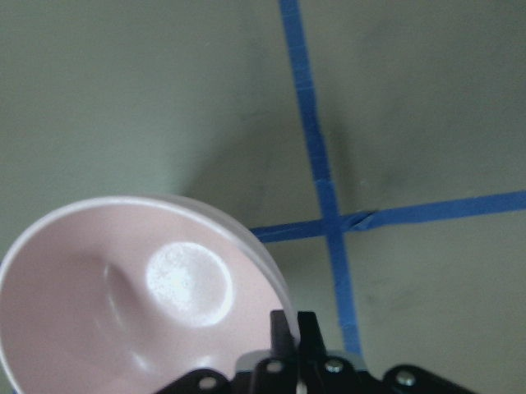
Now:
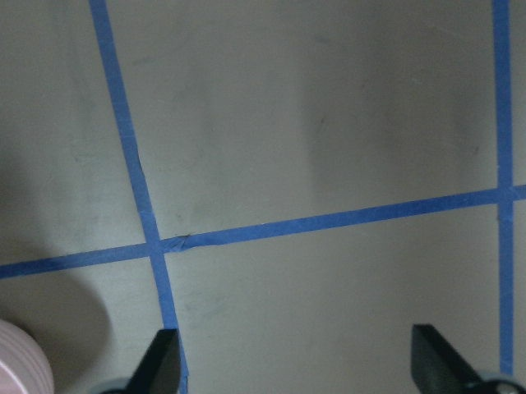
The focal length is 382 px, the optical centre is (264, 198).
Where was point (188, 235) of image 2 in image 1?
[375, 211]
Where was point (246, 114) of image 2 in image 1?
[461, 50]
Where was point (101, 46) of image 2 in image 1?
out of view
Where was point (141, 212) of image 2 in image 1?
[318, 181]
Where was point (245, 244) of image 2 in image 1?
[449, 220]
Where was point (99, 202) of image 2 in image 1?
[268, 170]
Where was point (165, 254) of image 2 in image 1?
[344, 233]
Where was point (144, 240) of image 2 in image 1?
[320, 216]
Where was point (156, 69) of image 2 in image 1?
[345, 1]
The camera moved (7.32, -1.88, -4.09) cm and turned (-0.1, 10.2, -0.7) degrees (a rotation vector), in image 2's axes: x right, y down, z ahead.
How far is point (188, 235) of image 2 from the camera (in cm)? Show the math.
In image 1: (375, 211)
Lens distortion: small
Without the rotation = (375, 211) rotated by (0.1, -10.2, 0.7) degrees = (304, 211)
Shift in x = 304 − 188 = 116 px
Pixels from centre = 304 − 264 = 40 px
Depth = (focal length × move right − pixels from centre × move ahead) / shift = (382 × 7.32 − 40 × (-4.09)) / 116 = (2796.24 − (-163.6)) / 116 = 2959.84 / 116 = 25.5 cm
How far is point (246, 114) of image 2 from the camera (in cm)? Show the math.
In image 1: (461, 50)
Lens distortion: small
Without the rotation = (461, 50) rotated by (0.1, -10.2, 0.7) degrees = (383, 62)
Shift in x = 383 − 246 = 137 px
Pixels from centre = 383 − 264 = 119 px
Depth = (focal length × move right − pixels from centre × move ahead) / shift = (382 × 7.32 − 119 × (-4.09)) / 137 = (2796.24 − (-486.71)) / 137 = 3282.95 / 137 = 24.0 cm
